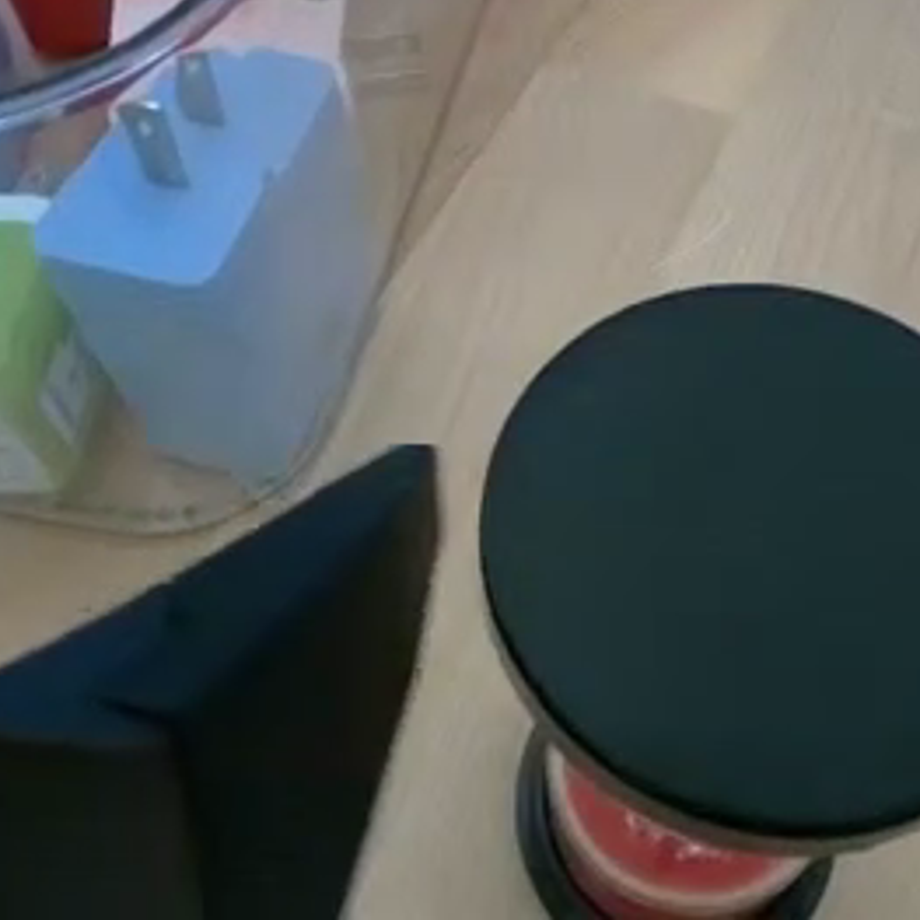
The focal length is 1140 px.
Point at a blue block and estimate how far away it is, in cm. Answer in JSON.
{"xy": [218, 267], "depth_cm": 15.3}
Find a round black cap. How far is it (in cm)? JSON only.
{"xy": [771, 522], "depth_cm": 8.7}
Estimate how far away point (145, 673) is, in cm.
6.3
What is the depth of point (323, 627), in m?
0.08
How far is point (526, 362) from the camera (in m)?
0.21
